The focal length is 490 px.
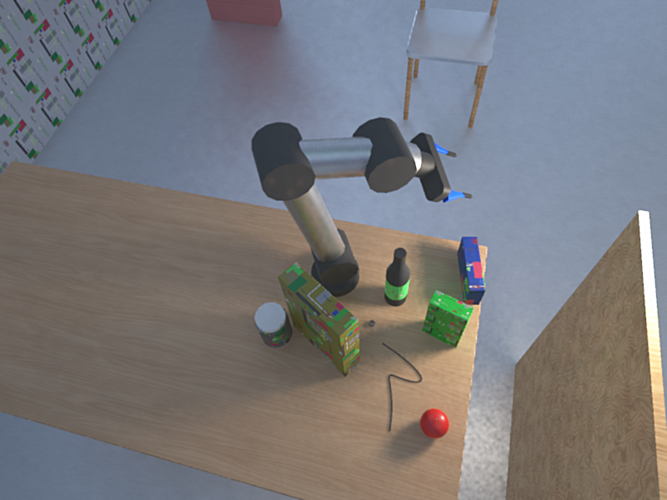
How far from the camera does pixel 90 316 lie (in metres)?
1.35

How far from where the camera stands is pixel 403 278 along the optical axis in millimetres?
1191

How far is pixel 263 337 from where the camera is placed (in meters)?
1.22

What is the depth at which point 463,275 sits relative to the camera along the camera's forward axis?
4.266ft

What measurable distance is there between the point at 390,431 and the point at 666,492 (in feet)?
1.76

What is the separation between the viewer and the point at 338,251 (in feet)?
3.96

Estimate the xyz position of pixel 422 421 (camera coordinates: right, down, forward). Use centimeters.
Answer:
(20.3, 39.2, 111.1)

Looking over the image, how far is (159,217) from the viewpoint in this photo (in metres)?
1.52

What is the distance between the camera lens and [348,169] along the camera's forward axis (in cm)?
93.4

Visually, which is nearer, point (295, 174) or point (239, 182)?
point (295, 174)

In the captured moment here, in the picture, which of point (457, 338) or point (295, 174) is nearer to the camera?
point (295, 174)

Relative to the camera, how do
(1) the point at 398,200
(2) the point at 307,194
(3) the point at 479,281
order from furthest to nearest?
(1) the point at 398,200 → (3) the point at 479,281 → (2) the point at 307,194

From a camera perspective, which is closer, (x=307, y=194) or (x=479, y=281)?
(x=307, y=194)

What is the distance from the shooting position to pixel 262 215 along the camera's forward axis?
1.50 meters

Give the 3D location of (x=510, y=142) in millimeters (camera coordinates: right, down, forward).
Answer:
(1005, -608, 2756)

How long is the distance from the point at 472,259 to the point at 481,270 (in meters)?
0.04

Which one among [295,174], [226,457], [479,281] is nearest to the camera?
[295,174]

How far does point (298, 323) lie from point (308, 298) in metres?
0.21

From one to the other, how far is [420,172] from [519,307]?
1446mm

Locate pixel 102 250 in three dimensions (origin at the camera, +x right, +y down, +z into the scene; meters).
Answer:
(-0.697, 0.001, 1.469)

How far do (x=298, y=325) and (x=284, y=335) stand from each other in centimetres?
4.5

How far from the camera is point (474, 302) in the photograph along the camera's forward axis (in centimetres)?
129.3

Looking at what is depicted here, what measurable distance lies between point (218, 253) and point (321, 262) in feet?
1.22
